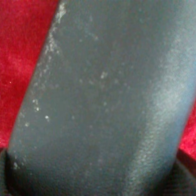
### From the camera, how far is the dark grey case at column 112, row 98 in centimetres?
8.1

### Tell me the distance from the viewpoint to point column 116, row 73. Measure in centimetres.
8.2

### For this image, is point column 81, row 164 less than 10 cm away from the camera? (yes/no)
Yes

